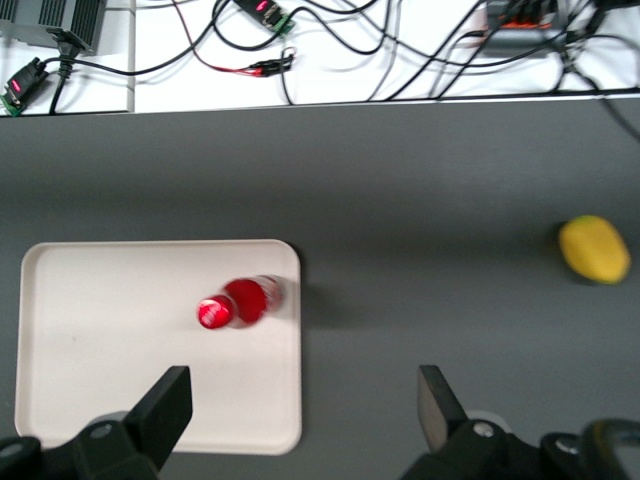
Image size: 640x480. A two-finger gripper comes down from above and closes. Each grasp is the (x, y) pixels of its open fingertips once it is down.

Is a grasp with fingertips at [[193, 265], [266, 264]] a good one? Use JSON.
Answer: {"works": false, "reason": "misses"}

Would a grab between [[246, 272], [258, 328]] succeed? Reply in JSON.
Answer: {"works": false, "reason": "slips"}

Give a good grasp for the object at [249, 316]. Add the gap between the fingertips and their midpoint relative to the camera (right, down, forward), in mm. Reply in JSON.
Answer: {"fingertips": [[225, 279], [241, 333]], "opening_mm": 51, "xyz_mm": [-81, 59, 344]}

